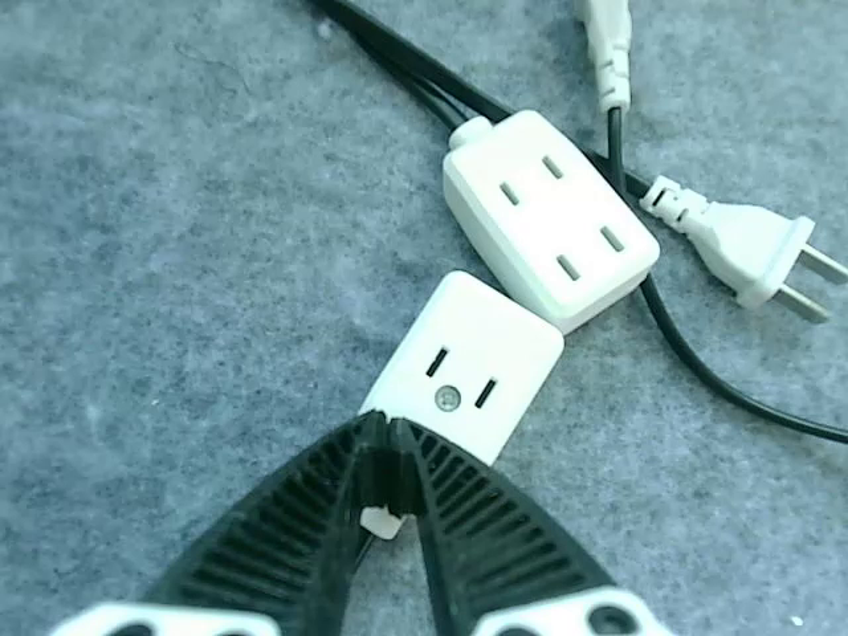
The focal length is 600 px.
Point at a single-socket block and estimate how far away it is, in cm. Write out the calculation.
Location: (464, 365)
Opposite edges: (431, 428), (510, 299)
Apparent span = √((510 - 431)² + (428 - 299)²) = 151 px
Actual span ≈ 3.0 cm
Depth = focal length · actual span / apparent span = 600 · 3.0 / 151 = 11.9 cm
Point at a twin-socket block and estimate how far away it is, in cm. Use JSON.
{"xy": [550, 213], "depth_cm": 12.8}
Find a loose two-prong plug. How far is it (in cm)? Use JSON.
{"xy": [742, 251], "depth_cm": 14.1}
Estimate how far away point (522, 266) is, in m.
0.125
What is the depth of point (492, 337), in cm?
11.7
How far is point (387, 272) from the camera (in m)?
0.142
